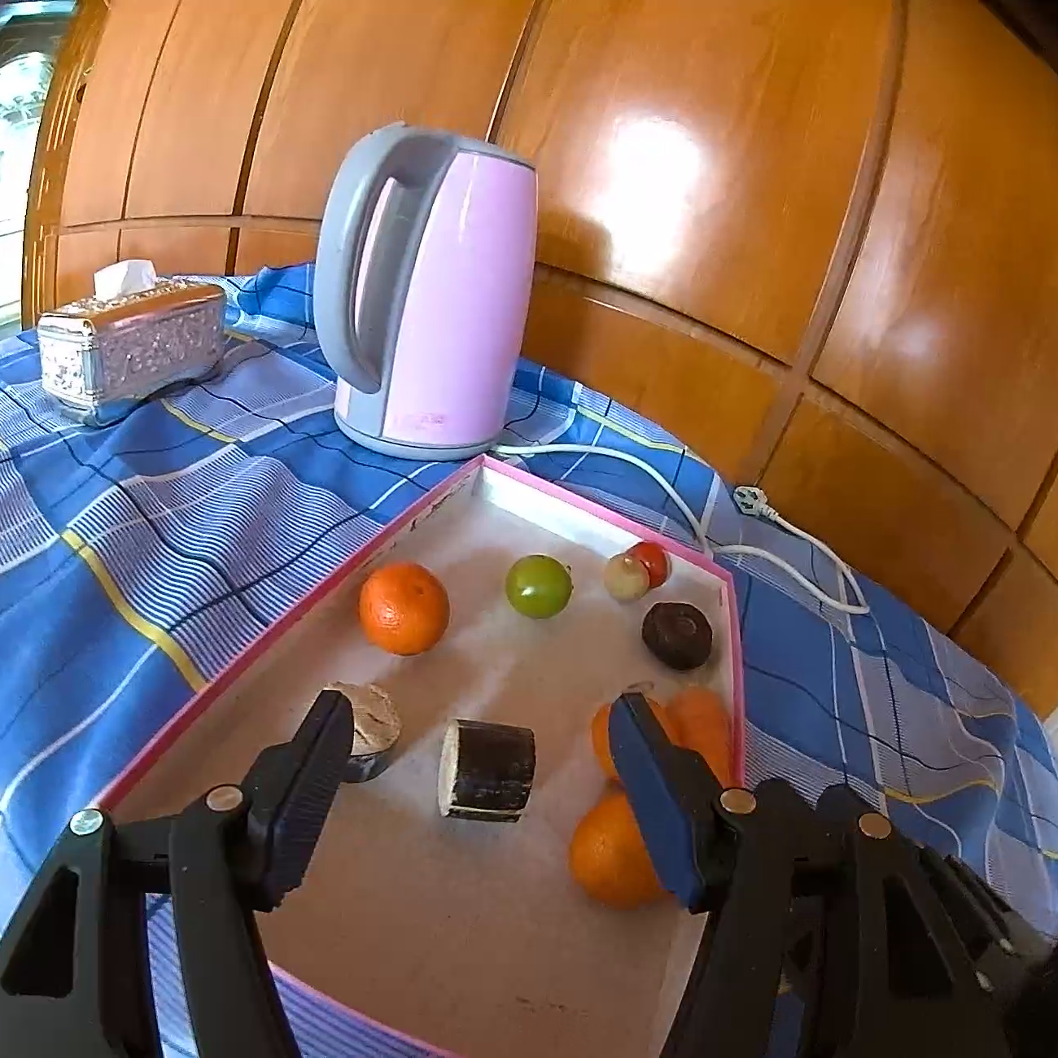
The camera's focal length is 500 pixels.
So that the arms' paths don't cross, which object should the left-hand arm in the image handle, the pink kettle or the carrot?
=> the pink kettle
To get the pink-rimmed tray at (289, 627) out of the picture by the shortest sideways route, do I slide it left or right?
=> left
On a slide of this picture viewed from its reverse side, which way from the pink kettle is the carrot, left or right?
=> left
Suppose a depth-based mist overlay is applied to the picture. Which of the red tomato at (651, 562) or the carrot would be hidden more by the mist?
=> the red tomato
Moving at the same steady speed straight from the camera, which could the gripper reach last, the red tomato at (651, 562) or the carrot?
=> the red tomato
